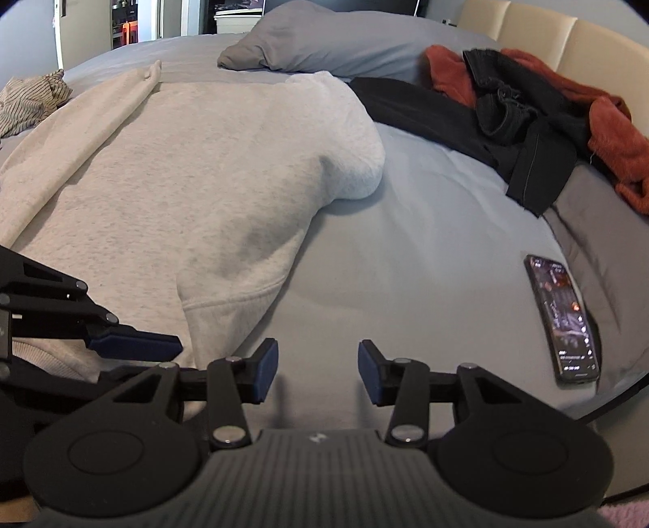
Which is closer to the camera if you compare the surface at (x=301, y=28) and the phone located at (x=562, y=319)?
(A) the phone located at (x=562, y=319)
(B) the surface at (x=301, y=28)
-> (A) the phone located at (x=562, y=319)
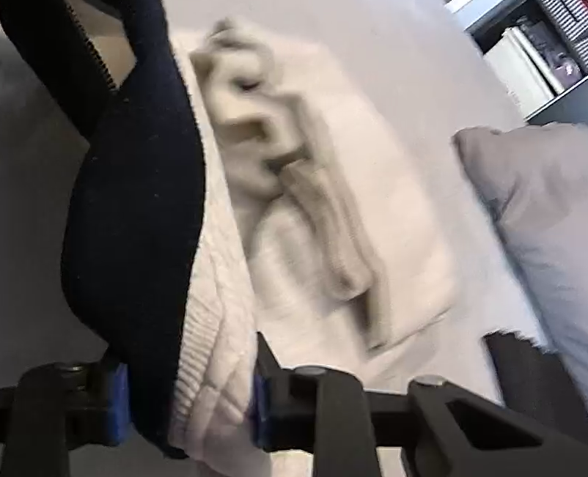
Which is closer to the camera if you compare the surface at (x=31, y=136) and the grey pillow located at (x=561, y=218)?
(A) the surface at (x=31, y=136)
(B) the grey pillow located at (x=561, y=218)
-> (A) the surface at (x=31, y=136)
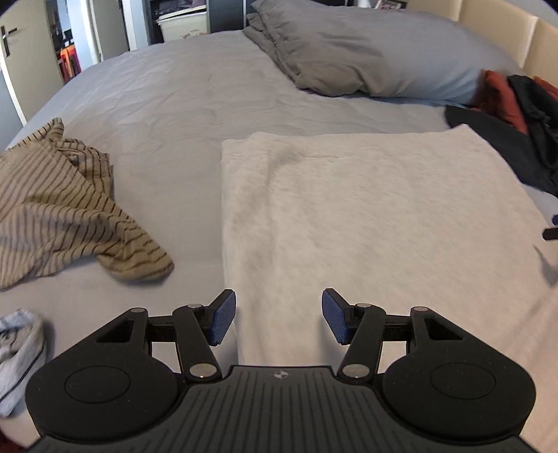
Which is closer to the camera if you compare the surface at (x=474, y=201) and the grey bed located at (x=180, y=90)?
(A) the surface at (x=474, y=201)
(B) the grey bed located at (x=180, y=90)
-> (A) the surface at (x=474, y=201)
